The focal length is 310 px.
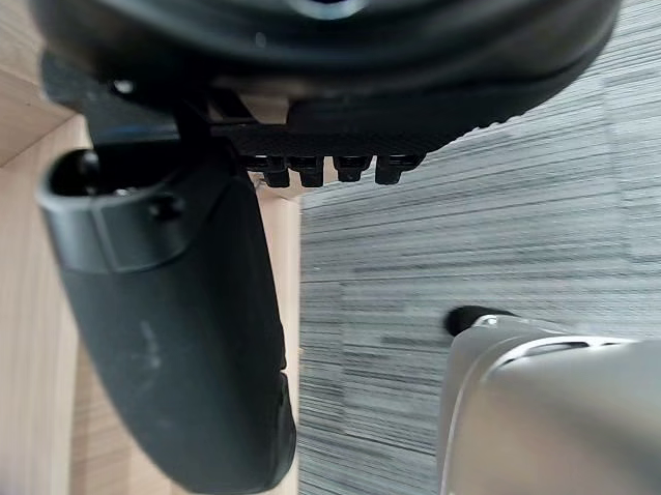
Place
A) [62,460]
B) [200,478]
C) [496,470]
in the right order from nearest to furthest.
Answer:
[200,478] → [496,470] → [62,460]

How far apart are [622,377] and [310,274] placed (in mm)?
657

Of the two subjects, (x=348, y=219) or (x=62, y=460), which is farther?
(x=348, y=219)

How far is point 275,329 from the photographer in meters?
0.07

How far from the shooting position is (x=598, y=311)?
0.46 metres

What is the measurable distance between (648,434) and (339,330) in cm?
62.0

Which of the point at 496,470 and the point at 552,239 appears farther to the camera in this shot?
the point at 552,239

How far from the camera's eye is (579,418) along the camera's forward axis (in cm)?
9.4

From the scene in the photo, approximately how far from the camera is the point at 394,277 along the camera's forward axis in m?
0.63

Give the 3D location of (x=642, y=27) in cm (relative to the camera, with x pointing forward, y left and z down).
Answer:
(46.2, -49.0, -34.6)

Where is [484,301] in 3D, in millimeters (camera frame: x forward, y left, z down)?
(542, -270, 96)

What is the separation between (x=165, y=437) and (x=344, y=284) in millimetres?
635

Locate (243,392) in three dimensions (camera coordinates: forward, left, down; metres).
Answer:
(0.062, 0.017, 0.029)

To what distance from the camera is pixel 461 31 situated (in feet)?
0.15

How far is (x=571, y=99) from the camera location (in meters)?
0.51

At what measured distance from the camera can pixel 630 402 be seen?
0.09 meters

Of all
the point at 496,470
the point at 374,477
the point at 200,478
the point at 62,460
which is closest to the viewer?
the point at 200,478

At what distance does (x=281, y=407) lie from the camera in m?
0.08

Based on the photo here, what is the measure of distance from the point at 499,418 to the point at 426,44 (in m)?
0.13

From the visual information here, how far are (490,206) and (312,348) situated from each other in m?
0.48

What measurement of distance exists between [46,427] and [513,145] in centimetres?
76.3

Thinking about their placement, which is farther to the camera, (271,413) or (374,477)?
(374,477)

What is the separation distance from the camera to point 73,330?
351mm
